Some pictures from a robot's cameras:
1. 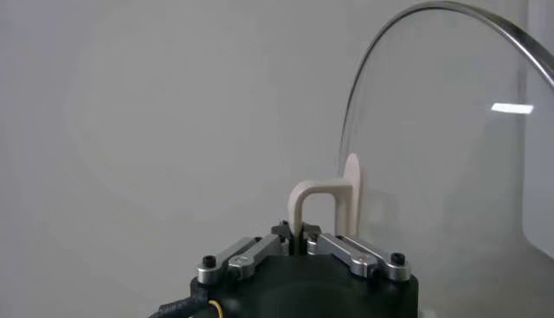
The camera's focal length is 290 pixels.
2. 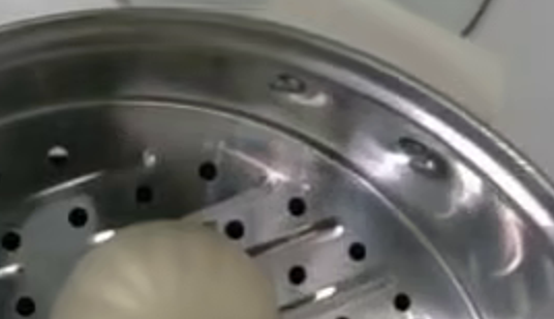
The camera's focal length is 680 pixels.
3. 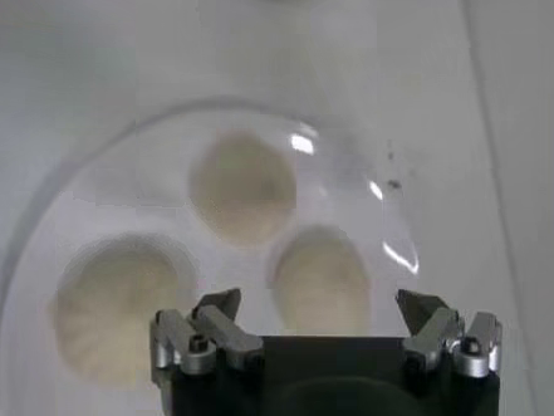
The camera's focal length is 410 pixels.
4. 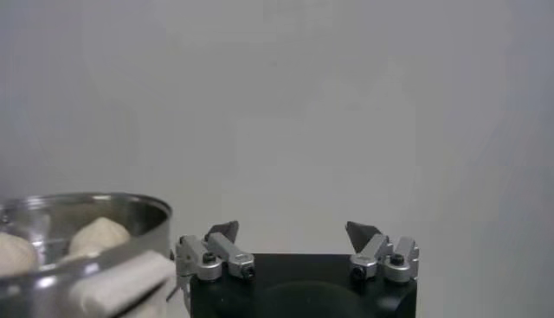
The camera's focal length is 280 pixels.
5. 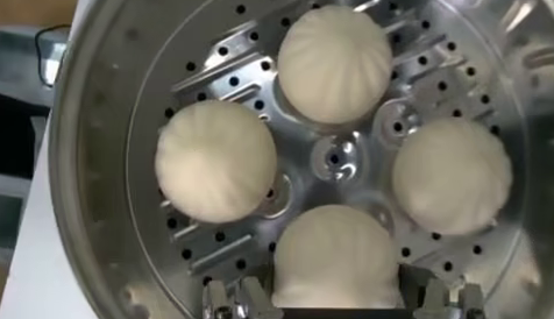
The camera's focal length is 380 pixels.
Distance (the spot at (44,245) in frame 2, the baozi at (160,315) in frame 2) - 5.4 centimeters.
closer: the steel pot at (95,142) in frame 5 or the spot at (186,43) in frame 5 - The steel pot at (95,142) in frame 5.
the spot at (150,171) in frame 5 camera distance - 26.7 centimeters.
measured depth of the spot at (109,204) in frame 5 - 24.5 centimeters.
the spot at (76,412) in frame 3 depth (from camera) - 27.7 centimeters.
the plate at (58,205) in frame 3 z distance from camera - 28.0 centimeters.
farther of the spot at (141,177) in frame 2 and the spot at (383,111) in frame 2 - The spot at (141,177) in frame 2.
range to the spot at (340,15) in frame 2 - 22.2 centimeters.
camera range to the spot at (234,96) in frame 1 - 58.2 centimeters.
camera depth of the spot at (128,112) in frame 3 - 30.7 centimeters.
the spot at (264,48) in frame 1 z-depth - 54.8 centimeters.
